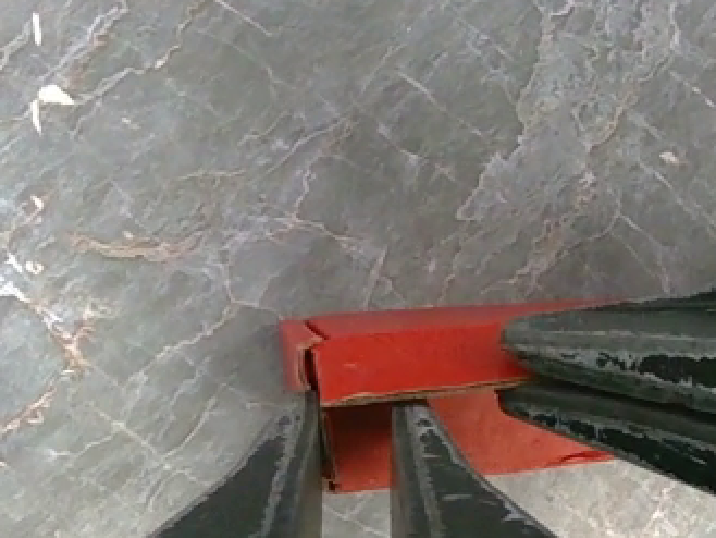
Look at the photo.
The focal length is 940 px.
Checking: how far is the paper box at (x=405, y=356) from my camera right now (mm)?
145 millimeters
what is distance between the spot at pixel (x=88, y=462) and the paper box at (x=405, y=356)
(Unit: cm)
11.0 centimeters
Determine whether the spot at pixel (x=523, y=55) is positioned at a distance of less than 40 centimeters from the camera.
yes
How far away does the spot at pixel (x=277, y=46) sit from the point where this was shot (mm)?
240 millimeters
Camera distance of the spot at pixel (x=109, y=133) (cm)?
23.2 centimeters
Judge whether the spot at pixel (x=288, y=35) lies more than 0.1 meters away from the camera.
yes
